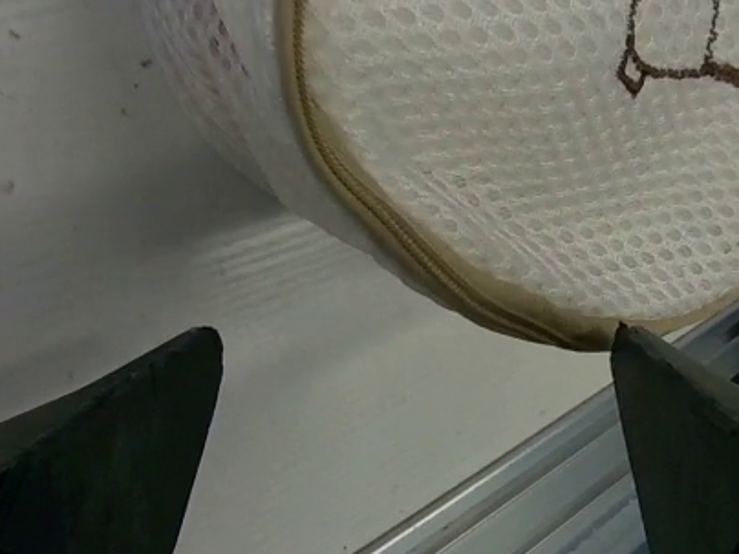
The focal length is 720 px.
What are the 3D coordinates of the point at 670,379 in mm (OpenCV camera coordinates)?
(48, 17, 111)

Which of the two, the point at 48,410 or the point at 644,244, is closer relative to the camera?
the point at 48,410

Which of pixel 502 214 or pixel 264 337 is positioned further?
pixel 264 337

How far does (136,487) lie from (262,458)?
139 millimetres

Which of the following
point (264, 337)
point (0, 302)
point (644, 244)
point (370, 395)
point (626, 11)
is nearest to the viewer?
point (626, 11)

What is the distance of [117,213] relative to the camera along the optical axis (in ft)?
0.703

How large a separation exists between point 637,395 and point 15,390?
167mm

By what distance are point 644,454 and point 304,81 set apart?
0.285ft

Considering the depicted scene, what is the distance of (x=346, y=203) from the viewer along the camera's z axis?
114 millimetres

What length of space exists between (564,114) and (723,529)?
7.3 cm

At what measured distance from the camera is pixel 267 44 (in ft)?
0.335

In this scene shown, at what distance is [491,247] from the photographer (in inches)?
4.97

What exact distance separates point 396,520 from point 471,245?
0.187m

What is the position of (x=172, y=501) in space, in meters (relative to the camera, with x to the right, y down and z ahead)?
(-0.033, 0.038, 0.130)

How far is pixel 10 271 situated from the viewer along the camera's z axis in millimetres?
204

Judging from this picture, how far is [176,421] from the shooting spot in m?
0.131

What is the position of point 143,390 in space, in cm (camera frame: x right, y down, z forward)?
(-3.4, 1.7, 11.7)

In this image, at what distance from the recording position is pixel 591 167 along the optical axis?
0.134 m

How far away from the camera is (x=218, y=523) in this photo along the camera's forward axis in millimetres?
247

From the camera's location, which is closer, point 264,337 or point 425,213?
point 425,213

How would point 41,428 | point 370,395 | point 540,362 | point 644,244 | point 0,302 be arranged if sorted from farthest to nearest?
point 540,362 > point 370,395 > point 0,302 > point 644,244 > point 41,428

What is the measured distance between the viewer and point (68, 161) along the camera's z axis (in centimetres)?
20.6

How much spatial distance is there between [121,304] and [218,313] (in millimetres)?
29
